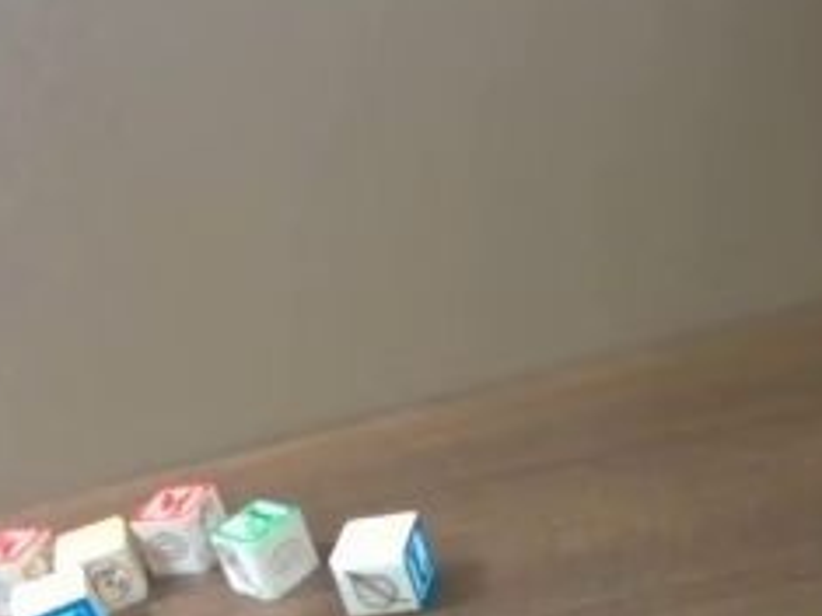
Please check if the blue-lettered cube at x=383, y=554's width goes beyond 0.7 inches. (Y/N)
Y.
